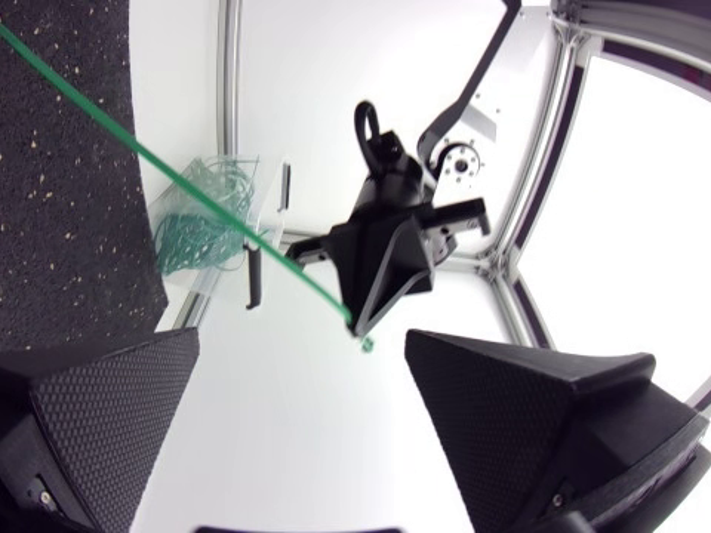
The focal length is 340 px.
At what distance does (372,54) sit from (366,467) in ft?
2.554

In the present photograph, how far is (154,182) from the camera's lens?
42.2 centimetres

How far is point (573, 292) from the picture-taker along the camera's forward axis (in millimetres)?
637

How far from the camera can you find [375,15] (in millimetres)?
547

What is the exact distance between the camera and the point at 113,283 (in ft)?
1.072

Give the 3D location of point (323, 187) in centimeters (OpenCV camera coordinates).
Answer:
(-7.5, -19.2, 80.1)

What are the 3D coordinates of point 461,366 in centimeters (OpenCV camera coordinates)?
(2.6, 2.4, 7.6)

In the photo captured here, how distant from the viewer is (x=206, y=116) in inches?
22.86

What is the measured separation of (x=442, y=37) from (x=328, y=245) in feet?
2.001

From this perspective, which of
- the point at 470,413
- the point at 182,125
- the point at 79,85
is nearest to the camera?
the point at 470,413

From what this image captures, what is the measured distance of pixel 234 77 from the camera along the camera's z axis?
59.5 cm

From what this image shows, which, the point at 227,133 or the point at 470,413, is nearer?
the point at 470,413

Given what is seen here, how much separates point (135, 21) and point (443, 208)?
405 mm

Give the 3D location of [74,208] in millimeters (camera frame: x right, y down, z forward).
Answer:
(-266, -54, 236)

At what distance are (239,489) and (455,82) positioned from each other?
0.872 m

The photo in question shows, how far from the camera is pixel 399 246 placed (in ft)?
0.723

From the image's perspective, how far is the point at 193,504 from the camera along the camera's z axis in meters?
0.373

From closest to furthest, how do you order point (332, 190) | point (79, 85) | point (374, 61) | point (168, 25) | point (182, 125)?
point (79, 85) → point (168, 25) → point (182, 125) → point (374, 61) → point (332, 190)

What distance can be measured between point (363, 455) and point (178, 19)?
760mm

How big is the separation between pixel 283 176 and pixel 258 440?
496 millimetres

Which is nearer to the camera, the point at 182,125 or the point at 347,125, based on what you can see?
the point at 182,125

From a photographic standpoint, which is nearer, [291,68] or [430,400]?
[430,400]

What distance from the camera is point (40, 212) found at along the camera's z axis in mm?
188
